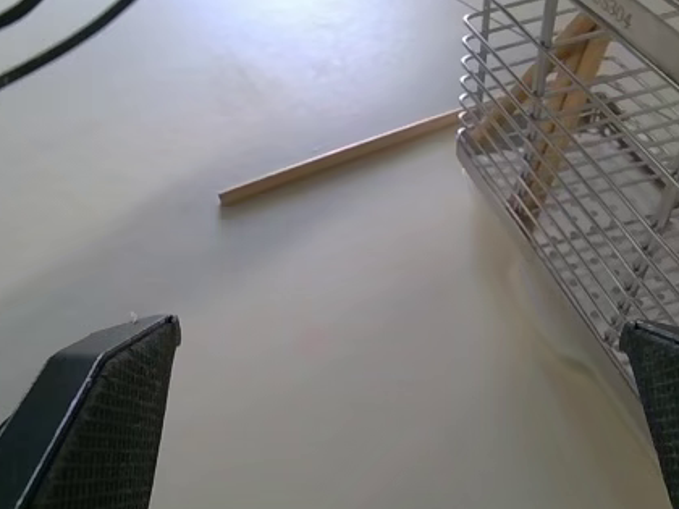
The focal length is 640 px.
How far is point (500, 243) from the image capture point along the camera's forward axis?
0.312 meters

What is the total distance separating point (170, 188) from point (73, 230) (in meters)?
0.058

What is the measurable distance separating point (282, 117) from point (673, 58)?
265mm

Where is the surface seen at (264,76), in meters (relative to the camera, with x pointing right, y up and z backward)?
(-0.051, 0.119, -0.433)

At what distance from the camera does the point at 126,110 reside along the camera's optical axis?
1.377ft

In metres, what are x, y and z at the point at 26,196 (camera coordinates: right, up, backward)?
(-0.186, 0.035, -0.371)

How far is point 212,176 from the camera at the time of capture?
36.5 centimetres

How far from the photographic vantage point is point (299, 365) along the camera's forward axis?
0.889 ft

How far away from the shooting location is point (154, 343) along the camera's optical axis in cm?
9.2

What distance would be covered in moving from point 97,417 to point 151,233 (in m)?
0.281

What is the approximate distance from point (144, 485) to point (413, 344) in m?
0.201

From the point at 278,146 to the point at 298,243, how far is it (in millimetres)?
82

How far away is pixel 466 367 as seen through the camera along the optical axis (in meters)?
0.263

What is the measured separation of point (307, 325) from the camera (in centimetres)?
28.6

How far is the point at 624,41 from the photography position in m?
0.179

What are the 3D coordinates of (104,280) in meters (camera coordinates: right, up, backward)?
(-0.119, -0.013, -0.318)

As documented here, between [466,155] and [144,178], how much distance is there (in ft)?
0.598

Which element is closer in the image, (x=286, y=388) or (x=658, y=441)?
(x=658, y=441)

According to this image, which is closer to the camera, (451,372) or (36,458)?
(36,458)

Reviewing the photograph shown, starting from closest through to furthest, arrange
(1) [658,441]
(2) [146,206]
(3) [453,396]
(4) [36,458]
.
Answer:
(4) [36,458]
(1) [658,441]
(3) [453,396]
(2) [146,206]

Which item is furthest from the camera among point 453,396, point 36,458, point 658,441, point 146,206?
point 146,206

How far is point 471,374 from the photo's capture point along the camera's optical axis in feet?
0.857
